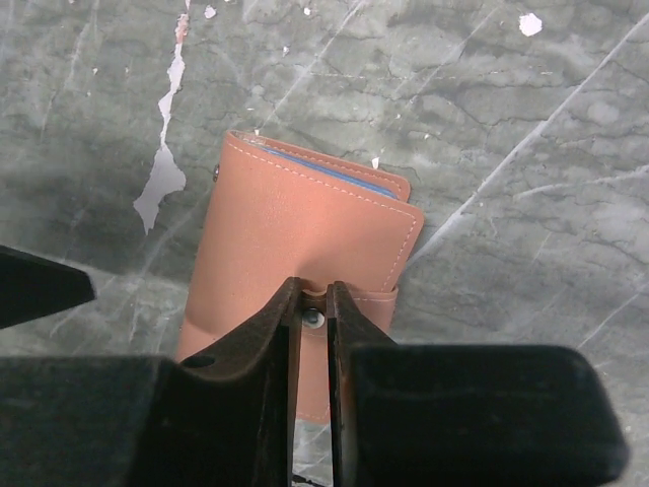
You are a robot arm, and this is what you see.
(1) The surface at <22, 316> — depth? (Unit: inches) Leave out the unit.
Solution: 5.9
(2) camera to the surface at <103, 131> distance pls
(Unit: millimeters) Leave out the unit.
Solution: 162
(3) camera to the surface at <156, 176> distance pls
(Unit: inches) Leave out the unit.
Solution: 6.5
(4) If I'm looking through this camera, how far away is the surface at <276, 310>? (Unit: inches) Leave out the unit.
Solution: 4.3
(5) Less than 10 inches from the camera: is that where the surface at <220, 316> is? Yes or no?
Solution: Yes.
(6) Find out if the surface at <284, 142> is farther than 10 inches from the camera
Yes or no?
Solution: No.
